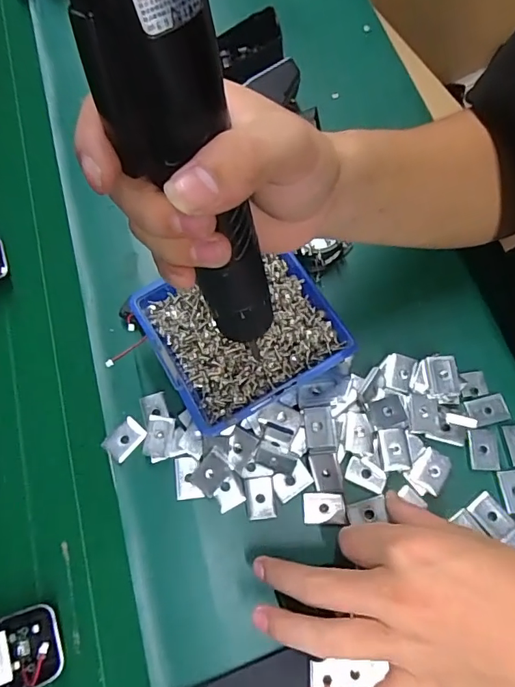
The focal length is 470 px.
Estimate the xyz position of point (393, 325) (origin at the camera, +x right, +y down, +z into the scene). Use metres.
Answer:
(0.109, -0.014, 0.386)

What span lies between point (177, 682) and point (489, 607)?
195 mm

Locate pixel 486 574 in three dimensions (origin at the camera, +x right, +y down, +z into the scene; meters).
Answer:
(0.109, 0.110, 0.236)

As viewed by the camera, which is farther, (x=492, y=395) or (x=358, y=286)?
(x=358, y=286)

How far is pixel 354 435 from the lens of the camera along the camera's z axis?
0.338 m

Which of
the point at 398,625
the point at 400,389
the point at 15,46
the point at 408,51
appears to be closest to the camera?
the point at 398,625

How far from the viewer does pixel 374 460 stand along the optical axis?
338mm

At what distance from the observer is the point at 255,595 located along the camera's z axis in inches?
12.86

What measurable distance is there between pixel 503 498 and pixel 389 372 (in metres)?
0.112

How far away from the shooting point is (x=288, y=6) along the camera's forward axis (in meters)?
0.501

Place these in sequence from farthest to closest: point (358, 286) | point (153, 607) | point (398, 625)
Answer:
point (358, 286) → point (153, 607) → point (398, 625)

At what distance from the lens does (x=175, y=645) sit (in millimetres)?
308

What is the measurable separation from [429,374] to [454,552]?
0.135 m

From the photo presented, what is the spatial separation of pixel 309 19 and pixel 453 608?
54.1 cm

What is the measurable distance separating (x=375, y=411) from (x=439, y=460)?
0.056m

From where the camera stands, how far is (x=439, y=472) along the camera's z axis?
338 mm

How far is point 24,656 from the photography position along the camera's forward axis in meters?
0.299

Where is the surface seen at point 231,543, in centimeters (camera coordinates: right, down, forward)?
(-1.9, 13.8, 33.1)

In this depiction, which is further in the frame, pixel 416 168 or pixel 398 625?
pixel 416 168

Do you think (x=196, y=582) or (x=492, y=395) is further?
(x=492, y=395)

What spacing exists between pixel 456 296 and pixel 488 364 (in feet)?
0.200

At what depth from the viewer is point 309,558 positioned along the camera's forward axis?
0.329m

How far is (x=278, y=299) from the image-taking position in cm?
33.9
